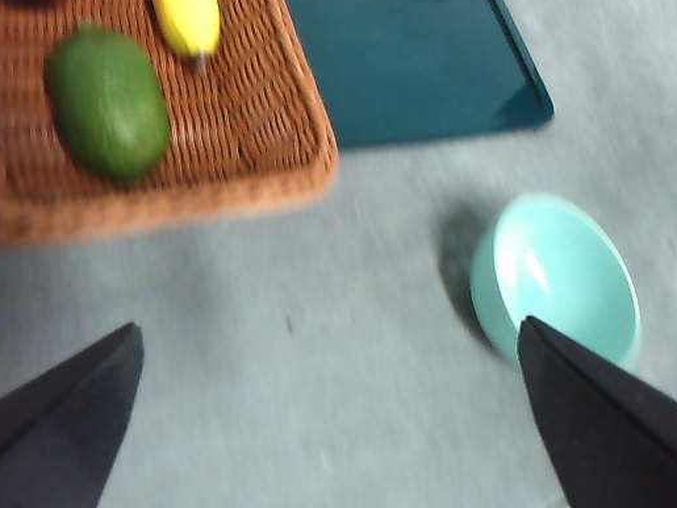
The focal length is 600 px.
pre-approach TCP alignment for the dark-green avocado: Left: 0.109 m, then up: 0.011 m.
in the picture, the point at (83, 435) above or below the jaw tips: Below.
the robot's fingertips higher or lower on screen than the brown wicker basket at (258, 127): Lower.
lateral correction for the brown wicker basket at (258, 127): Left: 0.047 m.
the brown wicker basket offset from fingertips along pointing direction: 0.248 m.
